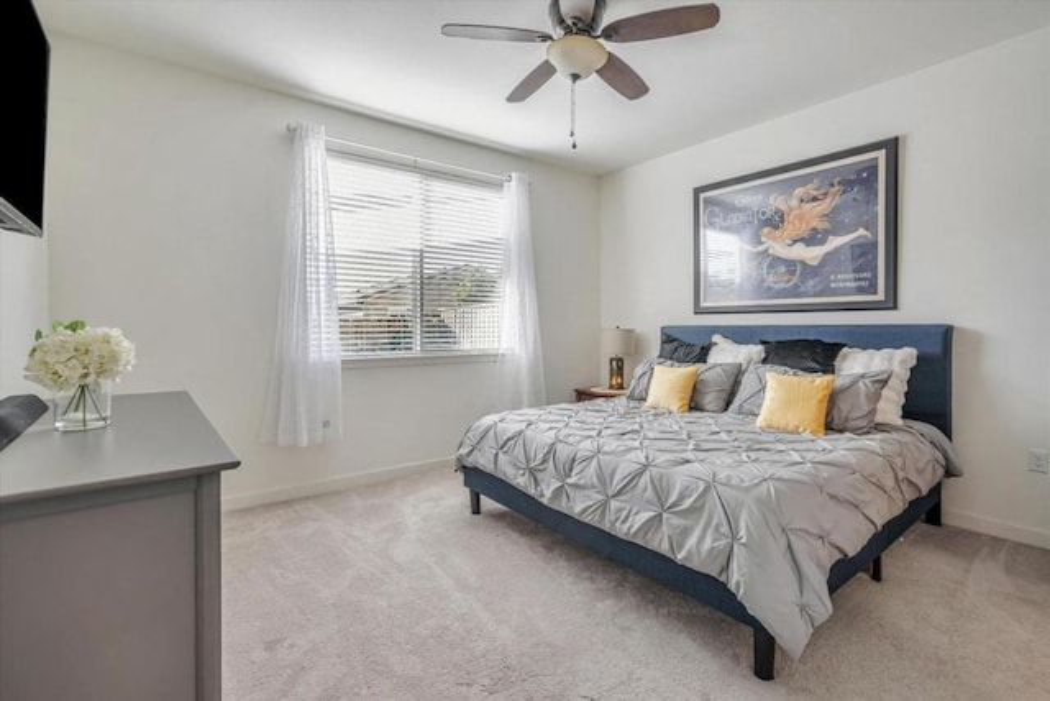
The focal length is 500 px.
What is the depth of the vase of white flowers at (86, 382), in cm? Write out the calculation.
Edges: (26, 361), (135, 361)
Real size ≈ 28.9 cm
Size in the image = 135 - 26 = 109 px
Depth = focal length × real size / size in the image = 500 × 28.9 / 109 = 132.6 cm
